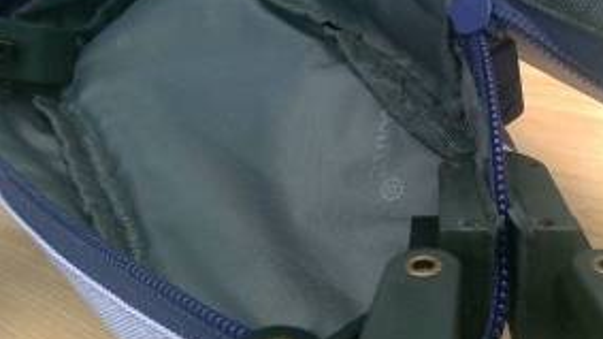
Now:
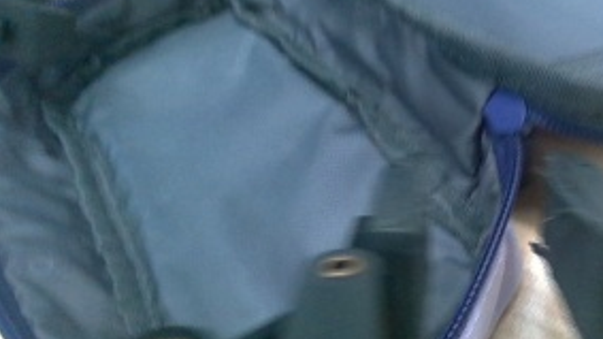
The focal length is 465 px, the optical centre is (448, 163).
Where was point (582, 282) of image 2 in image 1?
on the gripper
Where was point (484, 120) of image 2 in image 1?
moved
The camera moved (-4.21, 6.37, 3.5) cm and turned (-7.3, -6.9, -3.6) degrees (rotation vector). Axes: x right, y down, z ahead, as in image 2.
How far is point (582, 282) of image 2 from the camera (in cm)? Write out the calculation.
In image 1: it moves with the camera, so can't triangulate
Depth by eye ≈ 7.9 cm
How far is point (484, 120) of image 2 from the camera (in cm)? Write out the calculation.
In image 1: it moved, so can't triangulate
Depth by eye ≈ 12.7 cm
